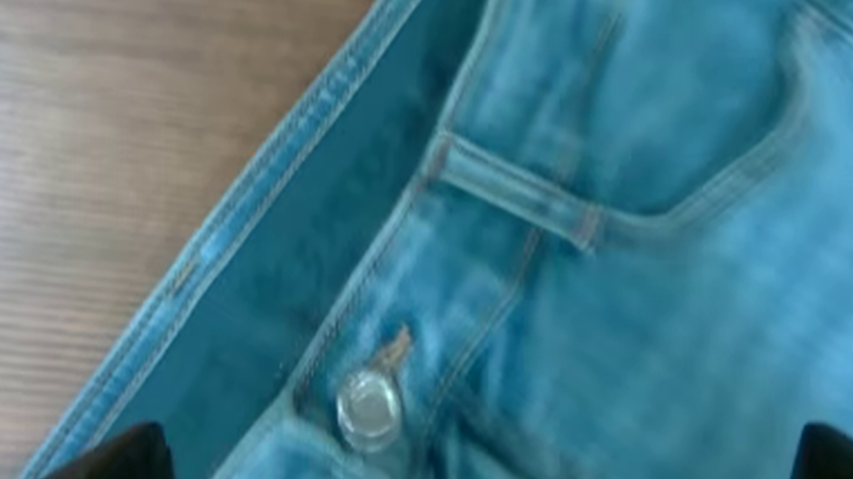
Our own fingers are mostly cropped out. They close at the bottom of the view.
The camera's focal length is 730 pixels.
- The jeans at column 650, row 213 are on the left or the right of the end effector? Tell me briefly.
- Confirmed: right.
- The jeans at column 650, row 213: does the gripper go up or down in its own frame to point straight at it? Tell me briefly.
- Shift down.
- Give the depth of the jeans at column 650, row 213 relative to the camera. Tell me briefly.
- I'd estimate 0.222 meters.
